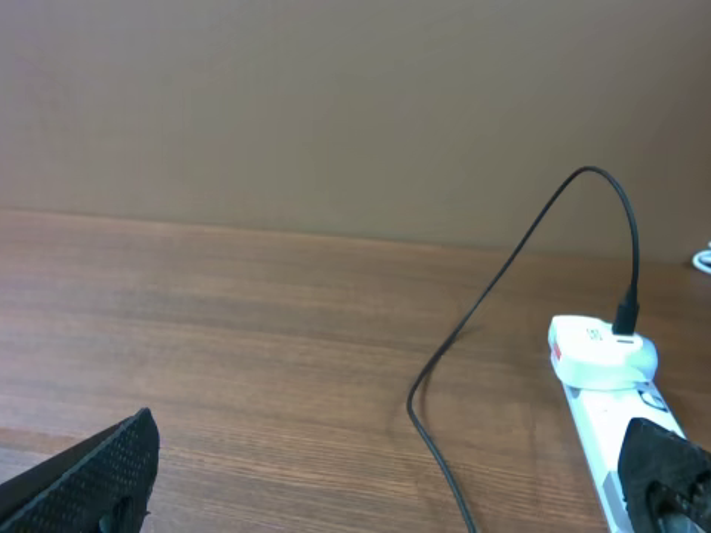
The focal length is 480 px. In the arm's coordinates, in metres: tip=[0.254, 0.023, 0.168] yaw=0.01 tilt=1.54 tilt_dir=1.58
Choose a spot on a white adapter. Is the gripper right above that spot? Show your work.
White adapter: pixel (603, 361)
Spot straight below the gripper: below the picture
Offset right in the picture ≈ 0.154 m
Offset up in the picture ≈ 0.199 m
Picture right, in the arm's axes = (cos(yaw), sin(yaw)) = (cos(0.01), sin(0.01)) = (1.000, 0.010)
Picture up, in the arm's axes = (-sin(yaw), cos(yaw)) = (-0.010, 1.000)
Move = offset right × picture right + offset up × picture up = 0.154 × (1.000, 0.010) + 0.199 × (-0.010, 1.000) = (0.152, 0.201) m
Goal = tip + move = (0.254, 0.023) + (0.152, 0.201) = (0.406, 0.224) m
Distance to move = √(0.152² + 0.201²) = 0.252 m
Lined up (within 0.02 m)? 0.252 ≥ 0.02, so no
